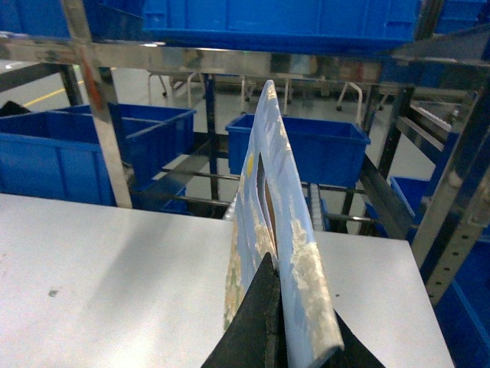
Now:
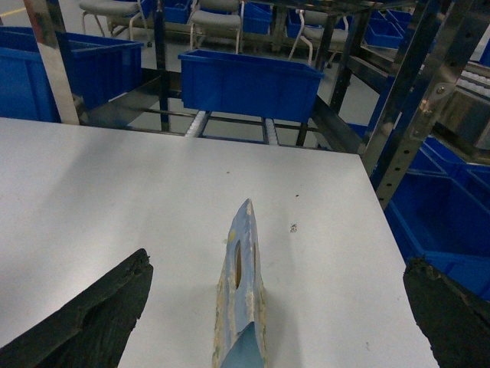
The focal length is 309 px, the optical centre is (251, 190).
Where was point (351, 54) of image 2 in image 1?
[400, 113]
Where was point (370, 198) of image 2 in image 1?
[420, 300]
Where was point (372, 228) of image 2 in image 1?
[423, 343]
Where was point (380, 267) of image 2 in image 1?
out of view
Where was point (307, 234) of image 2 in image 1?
hidden
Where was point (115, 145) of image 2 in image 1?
[161, 231]
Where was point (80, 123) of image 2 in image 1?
[133, 204]
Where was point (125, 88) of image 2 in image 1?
[177, 154]
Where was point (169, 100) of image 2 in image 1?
[218, 160]
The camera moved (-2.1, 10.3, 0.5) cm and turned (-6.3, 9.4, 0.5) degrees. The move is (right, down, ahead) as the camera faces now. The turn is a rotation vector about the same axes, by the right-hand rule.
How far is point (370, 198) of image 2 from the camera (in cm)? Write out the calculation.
Match in image 1: (420, 300)
Lens distortion: small
Without the rotation = (420, 300) rotated by (6.3, -9.4, -0.5) degrees = (356, 256)
Disparity in y = 256 − 198 = 58 px
Pixels from centre = 256 − 190 = 66 px
Depth = (focal length × move down − pixels from centre × move ahead) ÷ disparity = (309 × 10.3 − 66 × 0.5) ÷ 58 = (3182.7 − 33) ÷ 58 = 3149.7 ÷ 58 = 54.3 cm
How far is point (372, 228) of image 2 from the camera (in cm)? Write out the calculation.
Match in image 1: (423, 343)
Lens distortion: small
Without the rotation = (423, 343) rotated by (6.3, -9.4, -0.5) degrees = (357, 293)
Disparity in y = 293 − 228 = 65 px
Pixels from centre = 293 − 190 = 103 px
Depth = (focal length × move down − pixels from centre × move ahead) ÷ disparity = (309 × 10.3 − 103 × 0.5) ÷ 65 = (3182.7 − 51.5) ÷ 65 = 3131.2 ÷ 65 = 48.2 cm
